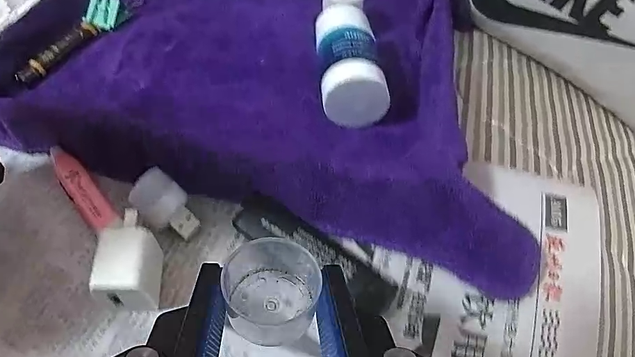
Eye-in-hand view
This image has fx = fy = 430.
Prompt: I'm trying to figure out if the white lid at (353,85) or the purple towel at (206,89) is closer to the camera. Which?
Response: It looks like the white lid is nearer.

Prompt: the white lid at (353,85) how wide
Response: Probably around 1.4 in.

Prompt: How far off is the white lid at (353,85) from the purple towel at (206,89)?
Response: Straight line: 3.8 in.

